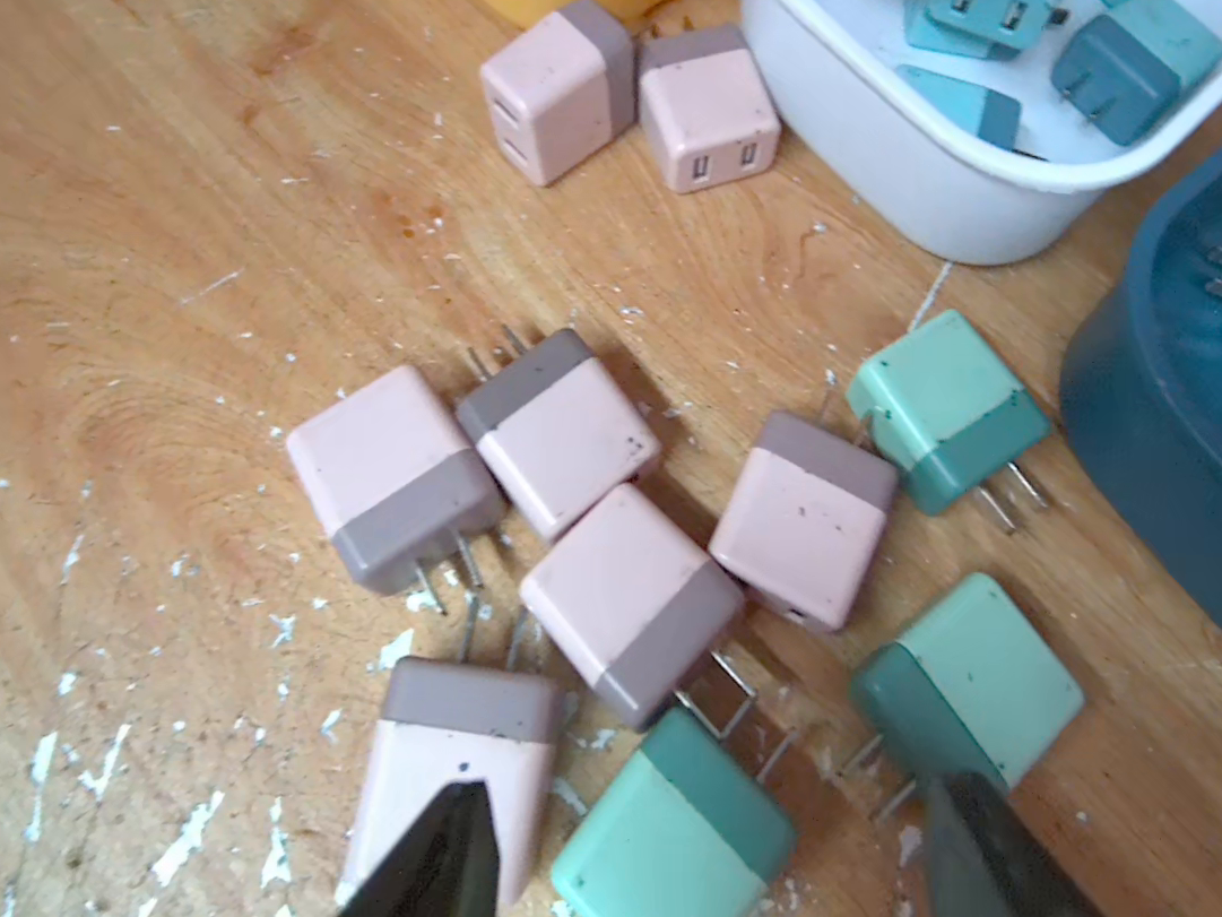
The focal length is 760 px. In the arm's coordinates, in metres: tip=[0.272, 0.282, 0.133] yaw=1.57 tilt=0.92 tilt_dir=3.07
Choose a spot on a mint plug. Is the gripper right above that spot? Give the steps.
Mint plug: at (668, 856)
Going straight down, the gripper lands at: (678, 799)
Offset right in the picture ~ -0.002 m
Offset up in the picture ~ -0.011 m
Picture right, in the arm's axes = (cos(yaw), sin(yaw)) = (cos(1.57), sin(1.57)) = (0.001, 1.000)
Picture up, in the arm's axes = (-sin(yaw), cos(yaw)) = (-1.000, 0.001)
Move = offset right * picture right + offset up * picture up = -0.002 * (0.001, 1.000) + (-0.011) * (-1.000, 0.001) = (0.011, -0.002) m
New position = tip + move = (0.272, 0.282) + (0.011, -0.002) = (0.283, 0.280) m
Length of the move = sqrt(0.011**2 + (-0.002)**2) = 0.011 m
Lined up (within 0.02 m)? 0.011 < 0.02, so yes
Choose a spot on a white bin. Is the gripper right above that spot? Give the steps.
White bin: at (883, 110)
Going straight down, the gripper lands at: (678, 799)
Offset right in the picture ~ 0.055 m
Offset up in the picture ~ 0.172 m
Picture right, in the arm's axes = (cos(yaw), sin(yaw)) = (cos(1.57), sin(1.57)) = (0.001, 1.000)
Picture up, in the arm's axes = (-sin(yaw), cos(yaw)) = (-1.000, 0.001)
Move = offset right * picture right + offset up * picture up = 0.055 * (0.001, 1.000) + 0.172 * (-1.000, 0.001) = (-0.172, 0.055) m
New position = tip + move = (0.272, 0.282) + (-0.172, 0.055) = (0.100, 0.337) m
Length of the move = sqrt((-0.172)**2 + 0.055**2) = 0.181 m
Lined up (within 0.02 m)? 0.181 >= 0.02, so no
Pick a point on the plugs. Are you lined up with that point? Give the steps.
Plugs: at (623, 596)
Going straight down, the gripper lands at: (678, 799)
Offset right in the picture ~ -0.015 m
Offset up in the picture ~ 0.042 m
Picture right, in the arm's axes = (cos(yaw), sin(yaw)) = (cos(1.57), sin(1.57)) = (0.001, 1.000)
Picture up, in the arm's axes = (-sin(yaw), cos(yaw)) = (-1.000, 0.001)
Move = offset right * picture right + offset up * picture up = -0.015 * (0.001, 1.000) + 0.042 * (-1.000, 0.001) = (-0.042, -0.015) m
New position = tip + move = (0.272, 0.282) + (-0.042, -0.015) = (0.230, 0.267) m
Length of the move = sqrt((-0.042)**2 + (-0.015)**2) = 0.045 m
Lined up (within 0.02 m)? 0.045 >= 0.02, so no
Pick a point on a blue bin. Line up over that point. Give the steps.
Blue bin: at (1177, 449)
Going straight down, the gripper lands at: (678, 799)
Offset right in the picture ~ 0.121 m
Offset up in the picture ~ 0.073 m
Picture right, in the arm's axes = (cos(yaw), sin(yaw)) = (cos(1.57), sin(1.57)) = (0.001, 1.000)
Picture up, in the arm's axes = (-sin(yaw), cos(yaw)) = (-1.000, 0.001)
Move = offset right * picture right + offset up * picture up = 0.121 * (0.001, 1.000) + 0.073 * (-1.000, 0.001) = (-0.073, 0.121) m
New position = tip + move = (0.272, 0.282) + (-0.073, 0.121) = (0.199, 0.403) m
Length of the move = sqrt((-0.073)**2 + 0.121**2) = 0.141 m
Lined up before moving (within 0.02 m)? 0.141 >= 0.02, so no
